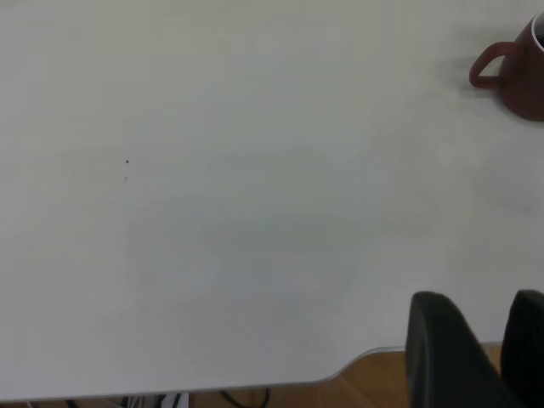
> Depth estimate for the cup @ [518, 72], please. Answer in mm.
530
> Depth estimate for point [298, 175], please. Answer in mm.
548
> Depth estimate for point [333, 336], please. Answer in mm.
470
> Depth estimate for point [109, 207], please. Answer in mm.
541
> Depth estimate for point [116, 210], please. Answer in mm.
539
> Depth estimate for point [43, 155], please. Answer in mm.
573
